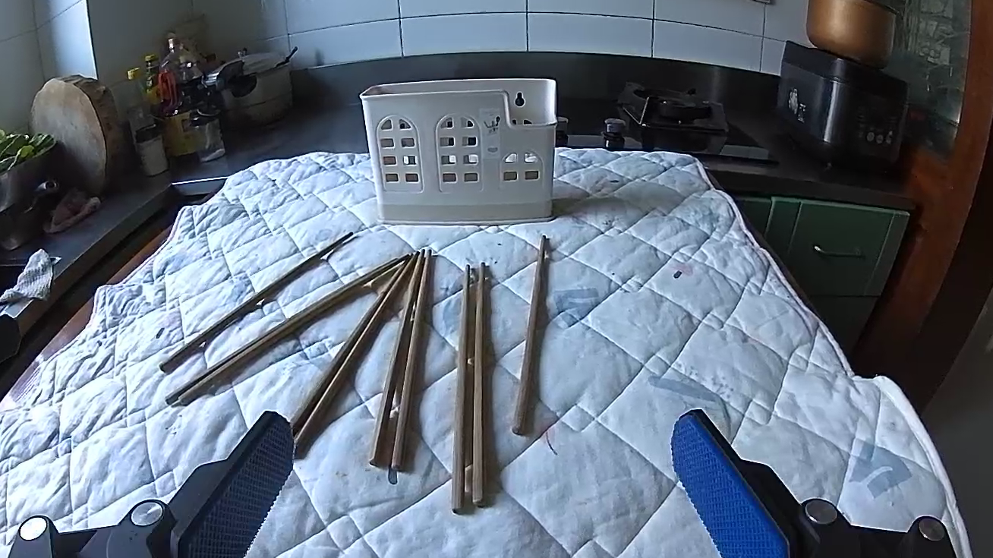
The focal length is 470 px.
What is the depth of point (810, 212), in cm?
71.0
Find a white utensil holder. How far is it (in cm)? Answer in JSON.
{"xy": [456, 149], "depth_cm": 45.6}
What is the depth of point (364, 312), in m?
0.379
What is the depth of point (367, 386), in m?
0.309
